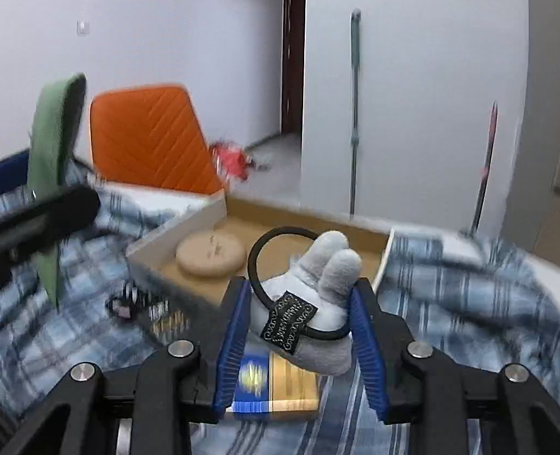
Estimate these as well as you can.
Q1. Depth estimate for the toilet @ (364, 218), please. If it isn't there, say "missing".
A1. missing

Q2. At which pixel can you see the cardboard tray, and how far away, in meters? If it isn't there, say "missing".
A2. (210, 215), 0.45 meters

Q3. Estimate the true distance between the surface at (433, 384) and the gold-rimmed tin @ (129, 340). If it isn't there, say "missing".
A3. missing

